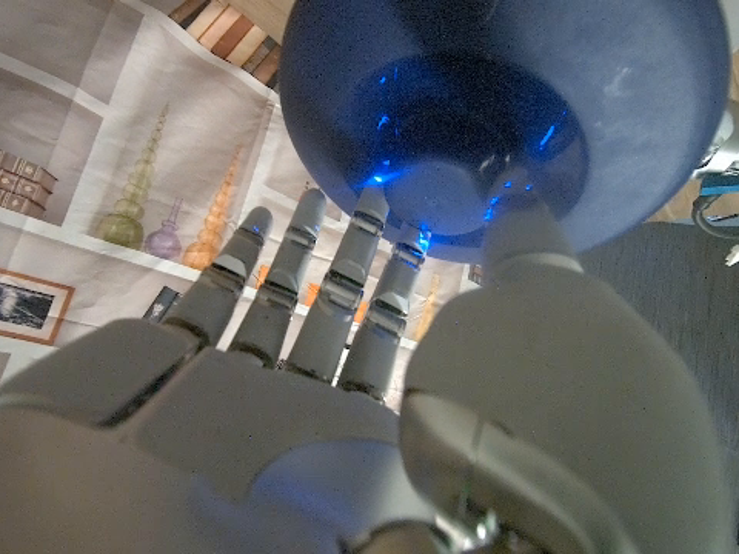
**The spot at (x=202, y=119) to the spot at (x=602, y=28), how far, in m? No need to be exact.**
roughly 0.56 metres

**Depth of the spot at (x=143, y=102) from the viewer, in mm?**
Its depth is about 468 millimetres.

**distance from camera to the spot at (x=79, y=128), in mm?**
Roughly 420 millimetres from the viewpoint.

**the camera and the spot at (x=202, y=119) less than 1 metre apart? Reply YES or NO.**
YES

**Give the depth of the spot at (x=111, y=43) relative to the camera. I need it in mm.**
It's roughly 443 millimetres from the lens.

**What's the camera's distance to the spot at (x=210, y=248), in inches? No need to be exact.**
The camera is 20 inches from the spot at (x=210, y=248).

